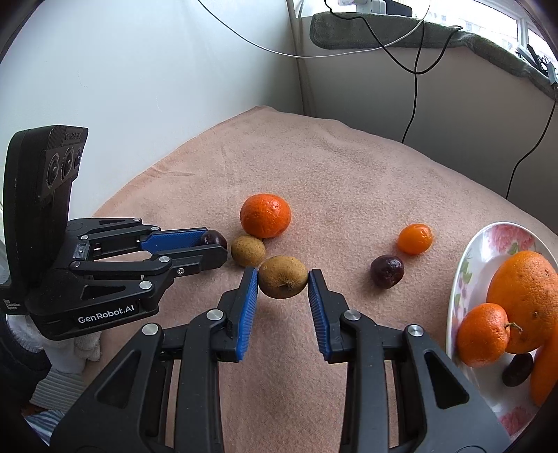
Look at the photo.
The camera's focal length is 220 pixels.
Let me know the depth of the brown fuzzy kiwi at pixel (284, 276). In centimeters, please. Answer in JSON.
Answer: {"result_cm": 11.5}
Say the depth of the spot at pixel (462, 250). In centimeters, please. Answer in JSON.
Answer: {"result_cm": 13.3}
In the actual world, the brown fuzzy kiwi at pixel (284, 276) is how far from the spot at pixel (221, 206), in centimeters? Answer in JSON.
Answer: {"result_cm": 12.1}
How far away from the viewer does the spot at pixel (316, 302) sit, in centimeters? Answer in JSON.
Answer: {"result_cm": 9.3}
